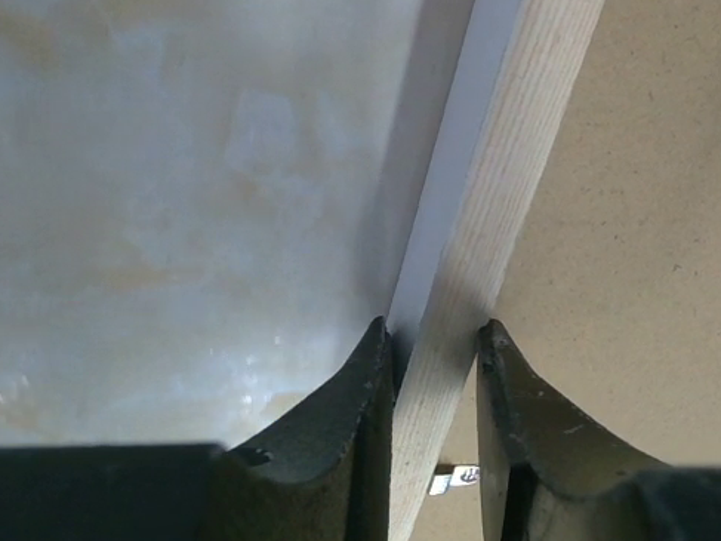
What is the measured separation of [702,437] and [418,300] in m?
0.127

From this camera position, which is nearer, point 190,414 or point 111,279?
point 111,279

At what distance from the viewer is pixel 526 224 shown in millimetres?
140

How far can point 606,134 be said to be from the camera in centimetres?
13.0

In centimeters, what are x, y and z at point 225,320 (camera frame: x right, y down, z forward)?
(-2.9, 1.1, 14.8)

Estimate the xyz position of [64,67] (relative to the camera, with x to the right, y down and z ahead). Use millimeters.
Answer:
(-50, -35, 114)

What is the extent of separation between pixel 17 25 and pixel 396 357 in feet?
0.307

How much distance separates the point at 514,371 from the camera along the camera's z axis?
108 mm

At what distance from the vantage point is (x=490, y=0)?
11.2 cm

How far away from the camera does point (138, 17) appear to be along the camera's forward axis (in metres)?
0.111

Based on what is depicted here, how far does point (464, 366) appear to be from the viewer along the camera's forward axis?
14.6 centimetres

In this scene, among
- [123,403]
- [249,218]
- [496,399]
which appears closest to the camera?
[496,399]

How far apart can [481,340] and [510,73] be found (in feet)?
0.181

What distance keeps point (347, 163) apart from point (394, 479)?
7.6cm

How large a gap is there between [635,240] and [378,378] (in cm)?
7.8

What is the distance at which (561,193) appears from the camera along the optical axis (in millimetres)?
137

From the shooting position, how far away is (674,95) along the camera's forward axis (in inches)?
5.03

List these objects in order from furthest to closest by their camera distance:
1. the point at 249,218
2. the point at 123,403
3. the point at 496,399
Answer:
the point at 123,403 > the point at 249,218 > the point at 496,399

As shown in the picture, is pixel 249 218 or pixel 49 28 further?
pixel 249 218

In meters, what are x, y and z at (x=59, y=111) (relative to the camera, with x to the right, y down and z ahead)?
(-0.052, -0.028, 0.118)

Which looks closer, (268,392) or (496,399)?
(496,399)

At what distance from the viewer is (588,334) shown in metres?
0.164

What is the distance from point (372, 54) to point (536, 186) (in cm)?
4.2
